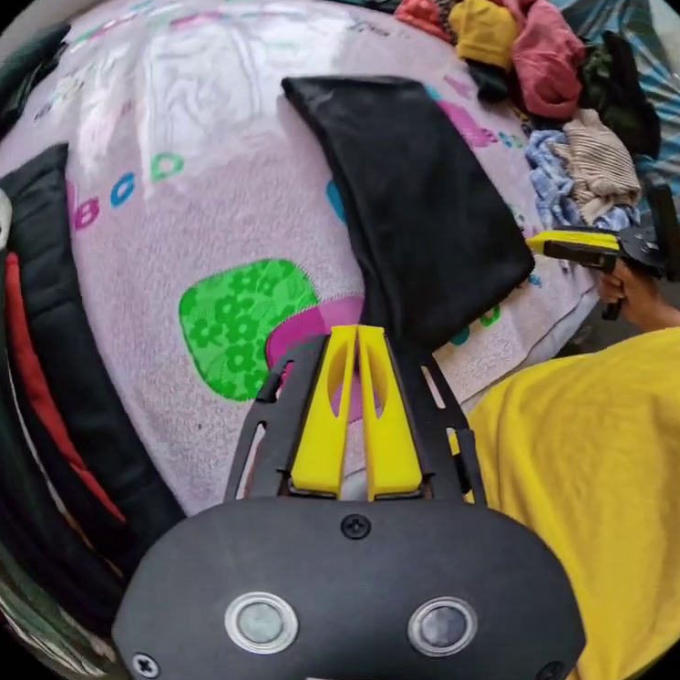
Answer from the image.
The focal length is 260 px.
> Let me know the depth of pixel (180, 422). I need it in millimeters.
224 millimeters
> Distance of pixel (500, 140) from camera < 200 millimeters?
No
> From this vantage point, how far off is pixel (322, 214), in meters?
0.293 meters
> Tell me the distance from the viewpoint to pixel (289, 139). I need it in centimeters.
28.6 centimeters
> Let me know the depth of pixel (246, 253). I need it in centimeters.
26.8 centimeters
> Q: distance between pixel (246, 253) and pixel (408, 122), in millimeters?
341 millimeters
